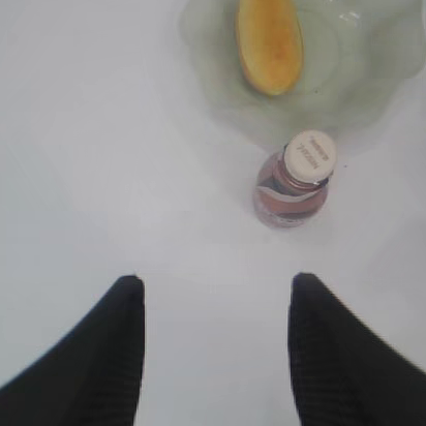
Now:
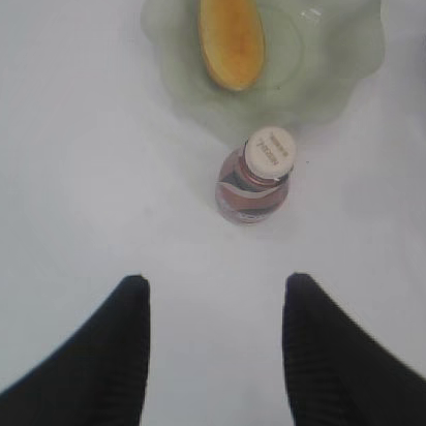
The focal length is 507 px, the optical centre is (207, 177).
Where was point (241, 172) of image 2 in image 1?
[280, 176]
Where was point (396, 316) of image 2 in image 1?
out of view
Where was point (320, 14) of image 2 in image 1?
[359, 17]
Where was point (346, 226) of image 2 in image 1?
[387, 231]
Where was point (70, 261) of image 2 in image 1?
[111, 262]
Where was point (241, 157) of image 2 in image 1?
[280, 161]
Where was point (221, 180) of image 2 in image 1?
[260, 184]
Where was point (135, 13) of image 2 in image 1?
[174, 20]
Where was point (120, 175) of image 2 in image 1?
[159, 178]
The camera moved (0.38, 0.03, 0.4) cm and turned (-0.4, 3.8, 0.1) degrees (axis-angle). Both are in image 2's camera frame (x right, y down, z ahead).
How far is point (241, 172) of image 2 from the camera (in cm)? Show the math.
In image 1: (280, 176)
Lens distortion: small
Corrected for the turn = (280, 176) rotated by (0.4, -3.8, -0.1) degrees = (246, 172)
Disparity in x = 246 - 241 = 5 px, too small to triangulate
Depth by eye ≈ 34.8 cm
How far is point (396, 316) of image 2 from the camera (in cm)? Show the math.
In image 1: out of view, so can't triangulate
Depth by eye ≈ 45.7 cm
